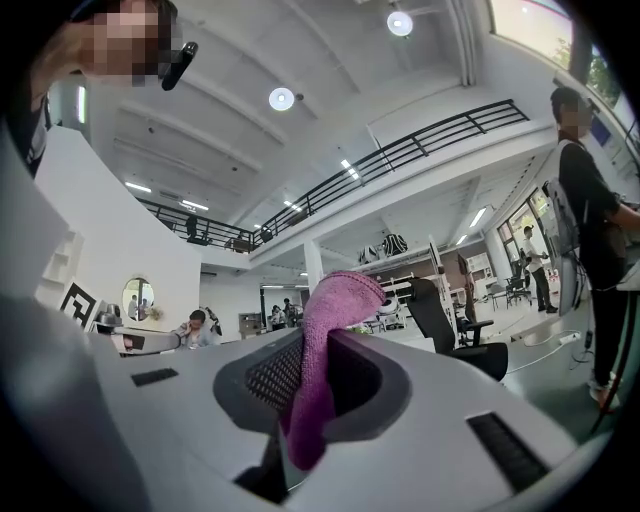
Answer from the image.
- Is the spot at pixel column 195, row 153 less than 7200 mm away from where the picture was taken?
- Yes.
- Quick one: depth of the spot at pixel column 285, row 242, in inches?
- About 138.4 in.
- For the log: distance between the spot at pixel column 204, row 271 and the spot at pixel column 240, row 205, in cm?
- About 329.1 cm.
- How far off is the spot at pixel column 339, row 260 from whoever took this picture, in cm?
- About 512.8 cm.
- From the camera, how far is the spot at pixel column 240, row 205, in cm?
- About 600.3 cm.
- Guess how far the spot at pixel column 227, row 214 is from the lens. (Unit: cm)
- About 677.0 cm.
